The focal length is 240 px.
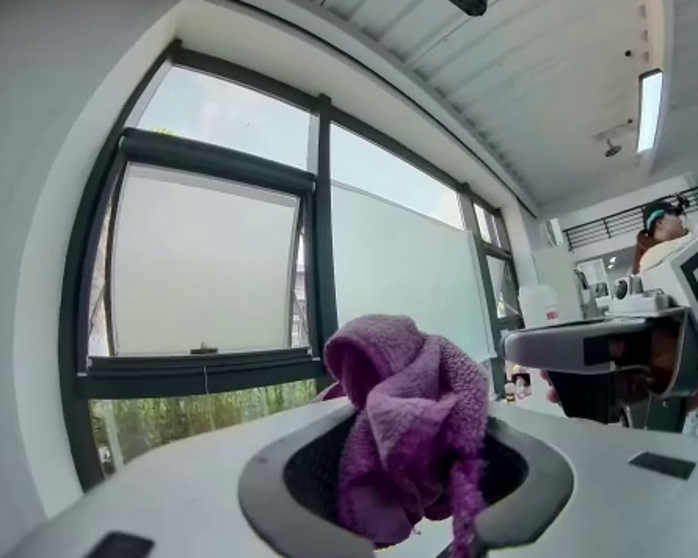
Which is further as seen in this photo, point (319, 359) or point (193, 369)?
point (319, 359)

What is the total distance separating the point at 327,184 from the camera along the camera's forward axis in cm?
106.7

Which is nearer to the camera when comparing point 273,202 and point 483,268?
point 273,202

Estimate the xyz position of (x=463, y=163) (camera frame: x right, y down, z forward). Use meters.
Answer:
(0.965, -1.027, 1.788)

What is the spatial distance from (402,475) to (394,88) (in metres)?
1.685

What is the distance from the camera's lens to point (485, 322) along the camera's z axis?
1.891 meters

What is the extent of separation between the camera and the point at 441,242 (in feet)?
5.549

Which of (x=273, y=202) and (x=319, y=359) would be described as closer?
(x=319, y=359)

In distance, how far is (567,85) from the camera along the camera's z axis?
1.048 m

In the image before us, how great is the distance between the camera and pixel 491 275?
2.084m

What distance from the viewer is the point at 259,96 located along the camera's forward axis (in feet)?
3.437

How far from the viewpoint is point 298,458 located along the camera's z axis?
0.222 ft

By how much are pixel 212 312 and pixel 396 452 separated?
1018 mm

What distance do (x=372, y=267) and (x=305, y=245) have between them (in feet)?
1.368

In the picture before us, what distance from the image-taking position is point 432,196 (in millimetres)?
1798

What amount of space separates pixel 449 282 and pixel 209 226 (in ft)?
5.039

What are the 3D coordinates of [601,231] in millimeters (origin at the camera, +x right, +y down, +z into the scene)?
(3694, -754, 2275)

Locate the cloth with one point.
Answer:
[405, 423]
